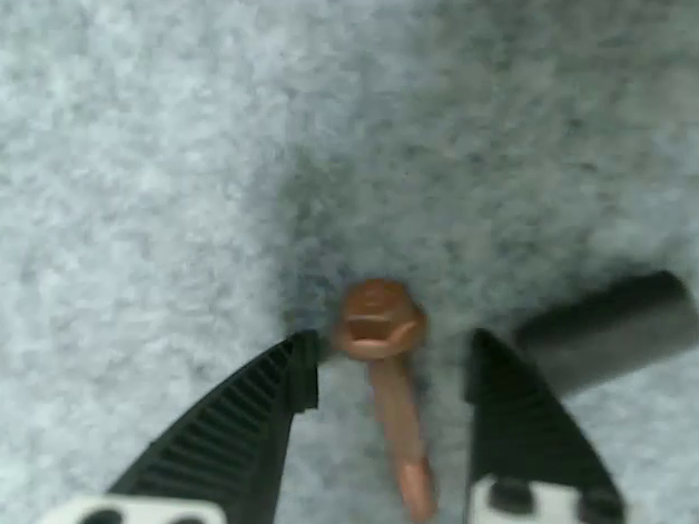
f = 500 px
Operator: The copper bolt at (387, 384) to the spot at (134, 431), how far? (in millimeters) A rough figure will do.
Robot: About 68 mm apart.
Operator: How far is the spot at (249, 262) from where the picture was taken? (in millimeters) A rough figure will do.
Robot: Around 112 mm.
Operator: Work out how far the spot at (474, 244) is from the camera's viewpoint. (in millimeters) A rough figure will do.
Robot: 112 mm or so.
